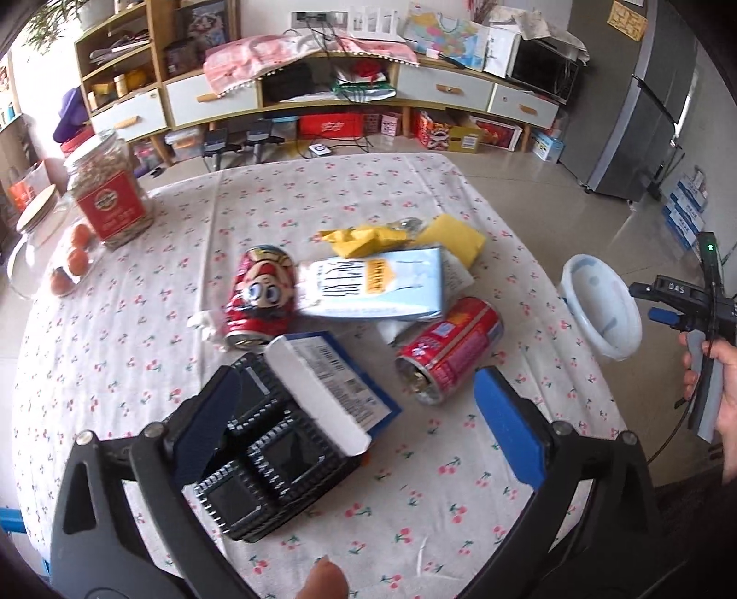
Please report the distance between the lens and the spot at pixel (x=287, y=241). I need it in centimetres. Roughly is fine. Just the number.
31
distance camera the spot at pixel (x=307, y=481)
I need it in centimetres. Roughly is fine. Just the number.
14
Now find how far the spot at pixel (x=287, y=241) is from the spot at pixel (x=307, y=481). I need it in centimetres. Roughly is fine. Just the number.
25
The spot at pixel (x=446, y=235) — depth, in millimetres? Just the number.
289
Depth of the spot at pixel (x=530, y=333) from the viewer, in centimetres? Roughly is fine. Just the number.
26
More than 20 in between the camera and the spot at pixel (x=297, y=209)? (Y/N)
N
